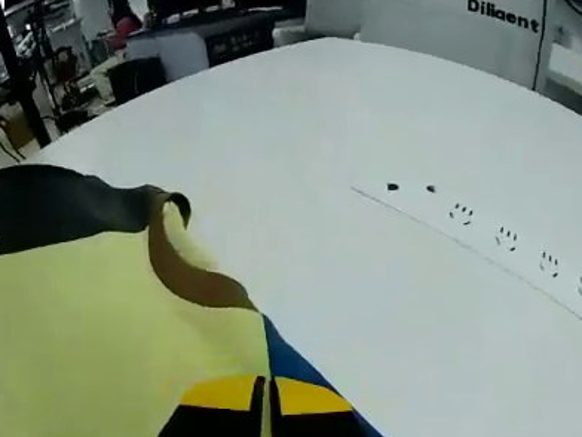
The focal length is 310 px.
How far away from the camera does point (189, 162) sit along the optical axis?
29.5 centimetres

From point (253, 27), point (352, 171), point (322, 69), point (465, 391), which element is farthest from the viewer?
point (253, 27)

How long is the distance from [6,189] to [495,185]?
1.716 ft

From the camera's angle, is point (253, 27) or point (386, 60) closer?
point (386, 60)

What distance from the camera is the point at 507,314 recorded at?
0.154 m

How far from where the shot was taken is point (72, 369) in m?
0.130

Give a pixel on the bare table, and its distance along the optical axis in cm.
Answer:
(435, 115), 36.4 cm

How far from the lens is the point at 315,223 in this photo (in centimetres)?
22.0

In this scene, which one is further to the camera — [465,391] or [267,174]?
[267,174]

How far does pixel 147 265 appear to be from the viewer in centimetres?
18.9

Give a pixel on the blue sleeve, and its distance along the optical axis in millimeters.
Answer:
(282, 357), 132 millimeters

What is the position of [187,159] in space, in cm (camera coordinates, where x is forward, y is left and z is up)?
(29.9, 10.3, 6.0)

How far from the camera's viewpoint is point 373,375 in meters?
0.137

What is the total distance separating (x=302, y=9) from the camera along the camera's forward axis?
6.501 ft

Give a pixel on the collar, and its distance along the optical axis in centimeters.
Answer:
(183, 271), 17.5 centimeters

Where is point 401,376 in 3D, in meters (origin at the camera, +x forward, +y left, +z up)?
(0.135, -0.057, -0.077)

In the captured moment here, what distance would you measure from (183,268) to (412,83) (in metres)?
0.466

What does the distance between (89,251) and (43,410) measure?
4.97 inches

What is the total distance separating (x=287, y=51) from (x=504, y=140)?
0.532m

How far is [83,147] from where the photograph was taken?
363 millimetres
